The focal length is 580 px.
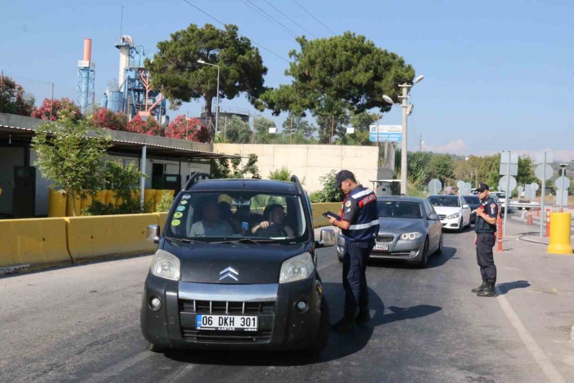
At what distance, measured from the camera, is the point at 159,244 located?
568cm

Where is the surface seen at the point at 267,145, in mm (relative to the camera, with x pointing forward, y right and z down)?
(40562, -1358, -3182)

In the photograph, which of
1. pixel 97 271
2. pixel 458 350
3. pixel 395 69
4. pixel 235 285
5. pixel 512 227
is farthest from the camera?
pixel 395 69

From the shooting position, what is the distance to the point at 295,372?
504 centimetres

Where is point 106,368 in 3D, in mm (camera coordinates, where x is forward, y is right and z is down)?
(5012, -1554, 1526)

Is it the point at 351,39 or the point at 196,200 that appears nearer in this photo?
the point at 196,200

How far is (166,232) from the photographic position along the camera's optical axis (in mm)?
5855

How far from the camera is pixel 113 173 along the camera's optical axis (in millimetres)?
18031

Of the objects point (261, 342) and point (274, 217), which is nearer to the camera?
point (261, 342)

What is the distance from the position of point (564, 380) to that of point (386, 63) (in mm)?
45292

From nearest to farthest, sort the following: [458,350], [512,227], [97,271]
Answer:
[458,350], [97,271], [512,227]

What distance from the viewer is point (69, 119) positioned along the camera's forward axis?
16.7m

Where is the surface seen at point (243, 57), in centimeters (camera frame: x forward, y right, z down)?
(4869, -361, -1125)

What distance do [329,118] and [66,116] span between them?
1139 inches

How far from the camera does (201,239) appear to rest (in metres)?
5.71

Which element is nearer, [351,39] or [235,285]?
[235,285]

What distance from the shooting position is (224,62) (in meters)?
48.6

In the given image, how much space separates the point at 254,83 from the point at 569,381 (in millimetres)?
47689

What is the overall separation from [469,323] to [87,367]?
4.68 m

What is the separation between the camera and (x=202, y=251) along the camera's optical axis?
17.2ft

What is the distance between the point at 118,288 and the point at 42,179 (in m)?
15.2

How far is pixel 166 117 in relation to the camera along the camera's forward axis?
6656cm

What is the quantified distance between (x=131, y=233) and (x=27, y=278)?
3589mm
